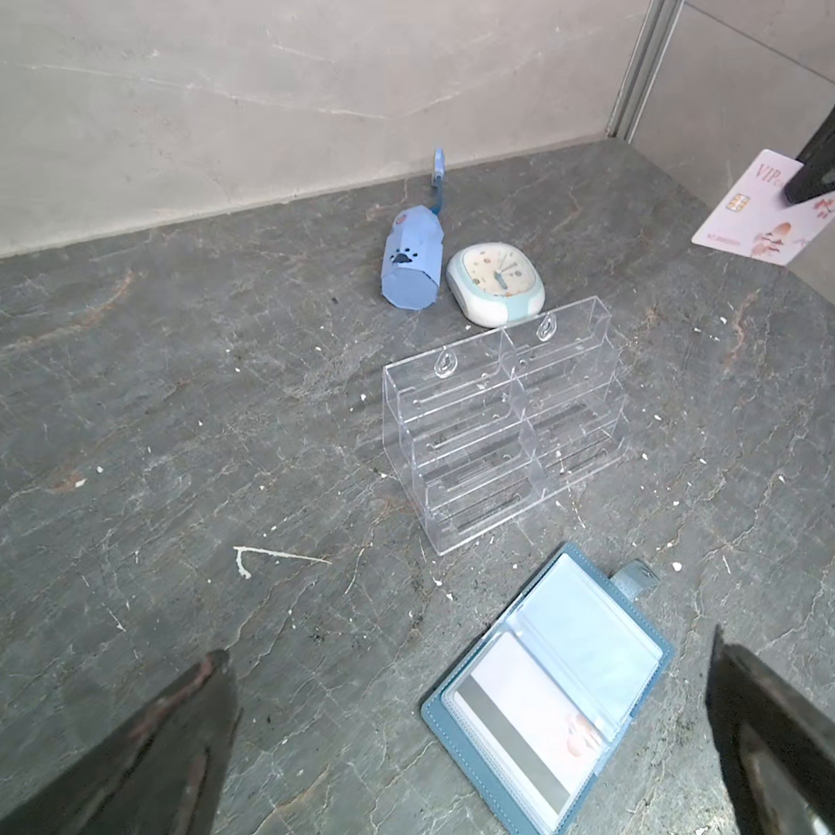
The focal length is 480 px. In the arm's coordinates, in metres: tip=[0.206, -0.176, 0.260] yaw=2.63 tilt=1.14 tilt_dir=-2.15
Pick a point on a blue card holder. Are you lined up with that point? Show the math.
Blue card holder: at (537, 703)
Going straight down, the gripper lands at: (415, 771)
Offset right in the image ≈ 0.075 m
Offset up in the image ≈ 0.033 m
Image right, in the arm's axes = (cos(yaw), sin(yaw)) = (cos(2.63), sin(2.63)) = (-0.872, 0.490)
Image up, in the arm's axes = (-sin(yaw), cos(yaw)) = (-0.490, -0.872)
Move = offset right × image right + offset up × image up = 0.075 × (-0.872, 0.490) + 0.033 × (-0.490, -0.872) = (-0.082, 0.008) m
New position = tip + move = (0.206, -0.176) + (-0.082, 0.008) = (0.124, -0.168) m
Length of the move = √((-0.082)² + 0.008²) = 0.082 m
Lined up (within 0.02 m)? 0.082 ≥ 0.02, so no
